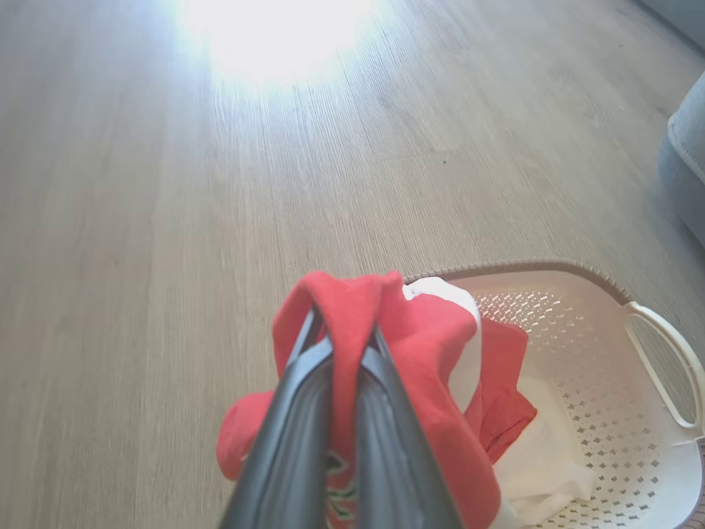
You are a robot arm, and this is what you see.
Question: What is the distance between the camera and pixel x=291, y=270?
A: 51.9cm
B: 103.8cm
Answer: A

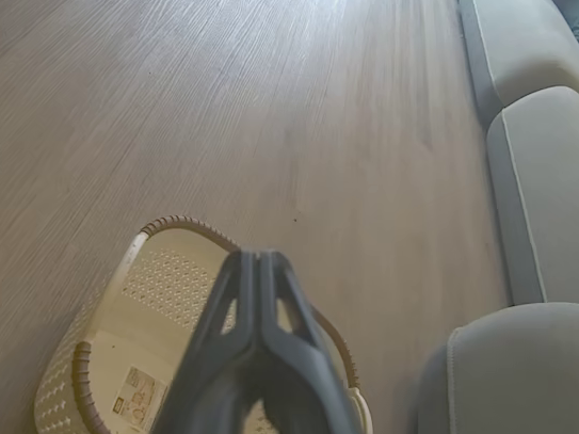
Question: What is the distance between the camera and pixel x=34, y=263?
A: 54.2cm
B: 34.5cm
Answer: A

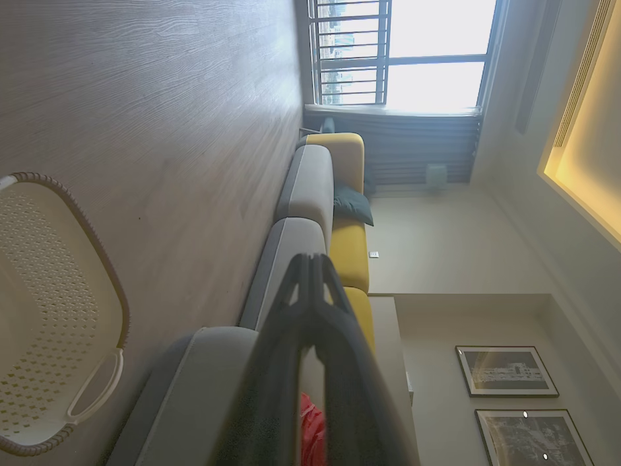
Question: What is the distance between the camera and pixel x=476, y=154?
A: 272.5cm
B: 413.9cm
Answer: B

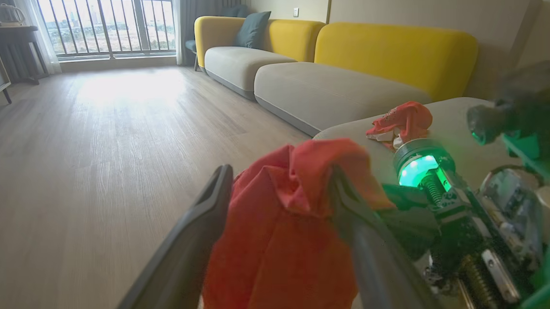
Question: What is the distance between the camera and pixel x=300, y=13?
A: 1967.7cm
B: 255.8cm
C: 505.0cm
D: 996.8cm
Answer: B

